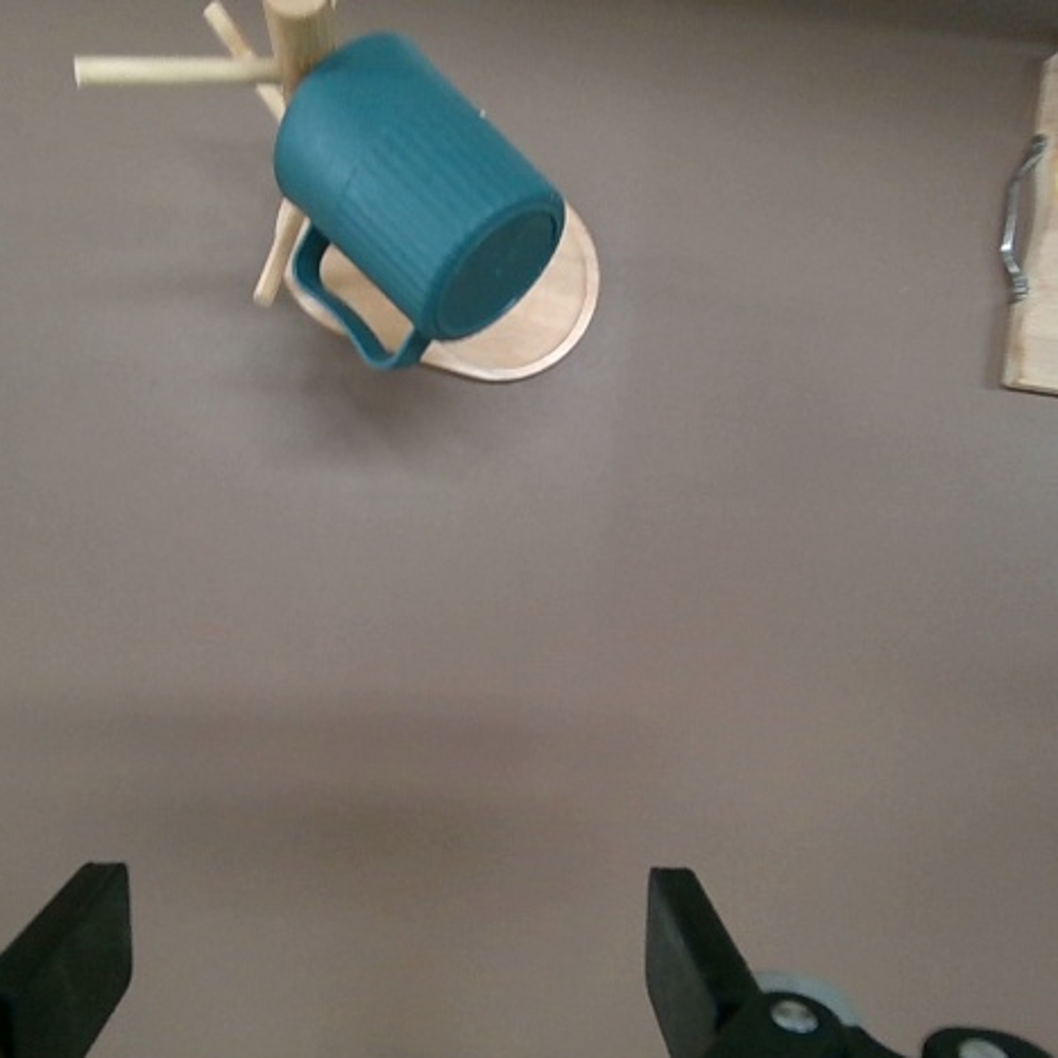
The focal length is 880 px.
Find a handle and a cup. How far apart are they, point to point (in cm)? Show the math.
Handle: at (1038, 141), depth ≈ 62.4 cm
Cup: at (404, 180), depth ≈ 32.5 cm
Gap in the image plane ≈ 46.6 cm
Depth gap = 62.4 − 32.5 = 29.9 cm
Straight-line distance = √(gap in the image plane² + depth gap²) = √(46.6² + 29.9²) = 55.4 cm
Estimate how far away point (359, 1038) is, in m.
0.624
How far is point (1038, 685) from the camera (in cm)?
66.1
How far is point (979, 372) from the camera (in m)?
0.639
